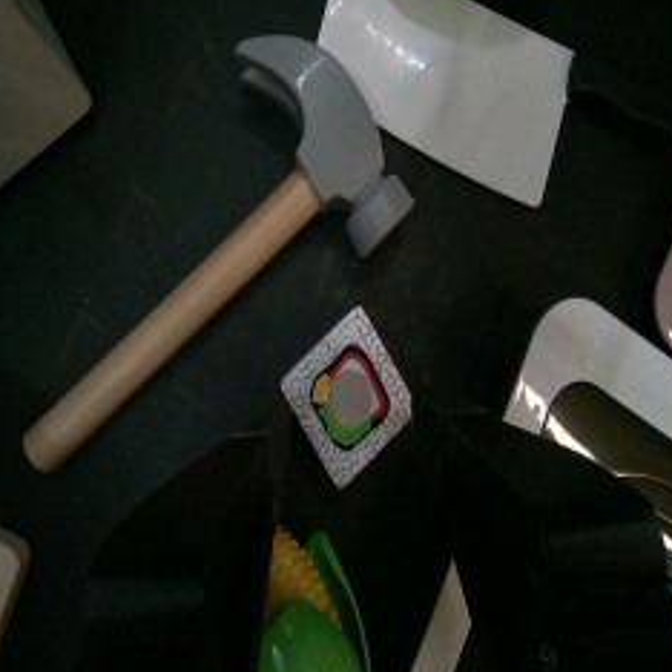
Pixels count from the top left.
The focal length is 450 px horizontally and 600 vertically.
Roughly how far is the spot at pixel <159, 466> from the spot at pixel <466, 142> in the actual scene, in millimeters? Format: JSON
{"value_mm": 158}
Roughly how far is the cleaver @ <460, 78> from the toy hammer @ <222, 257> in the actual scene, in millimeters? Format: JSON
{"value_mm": 111}
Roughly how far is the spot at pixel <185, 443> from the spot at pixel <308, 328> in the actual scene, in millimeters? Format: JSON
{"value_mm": 59}
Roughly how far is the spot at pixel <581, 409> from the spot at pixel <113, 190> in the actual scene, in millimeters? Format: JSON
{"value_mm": 185}
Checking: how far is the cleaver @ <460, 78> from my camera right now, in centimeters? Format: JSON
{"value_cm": 18.4}
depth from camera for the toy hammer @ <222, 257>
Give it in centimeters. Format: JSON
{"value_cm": 16.3}
